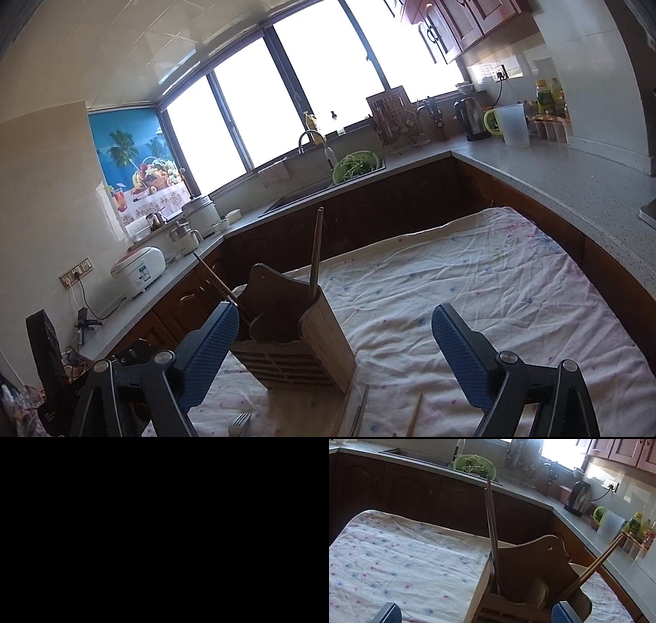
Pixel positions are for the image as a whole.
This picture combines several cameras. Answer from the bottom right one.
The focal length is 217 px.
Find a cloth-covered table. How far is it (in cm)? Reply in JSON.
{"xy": [373, 568], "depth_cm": 37.3}
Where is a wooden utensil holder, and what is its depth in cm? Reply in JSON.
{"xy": [513, 613], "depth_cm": 24.4}
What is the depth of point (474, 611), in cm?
25.2
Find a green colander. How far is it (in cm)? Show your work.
Pixel: (474, 464)
Opposite edges: (455, 459), (496, 471)
Span in pixels = √((496 - 455)² + (471 - 459)²) = 43 px
True span ≈ 29.7 cm
Distance = focal length × true span / span in pixels = 217 × 29.7 / 43 = 149.9 cm
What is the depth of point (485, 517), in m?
1.318
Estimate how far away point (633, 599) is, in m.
0.554
